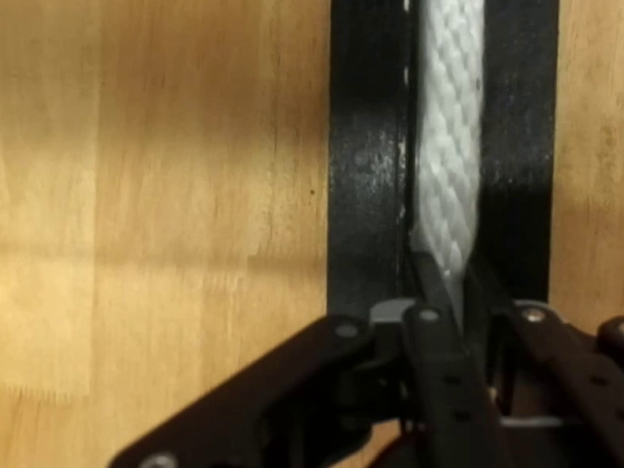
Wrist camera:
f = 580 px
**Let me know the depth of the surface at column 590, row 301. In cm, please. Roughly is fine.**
22 cm

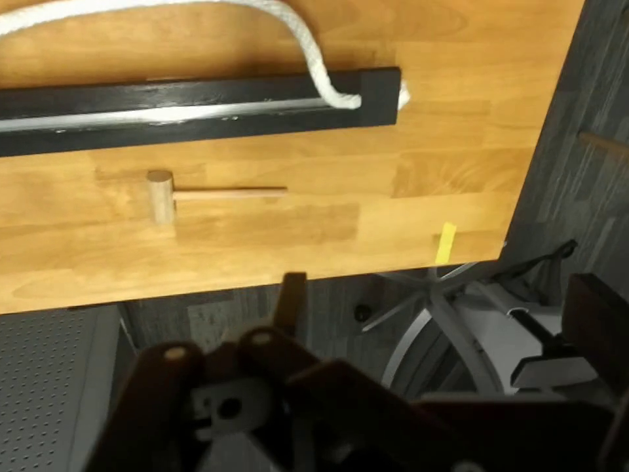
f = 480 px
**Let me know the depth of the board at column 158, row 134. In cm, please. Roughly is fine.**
54 cm

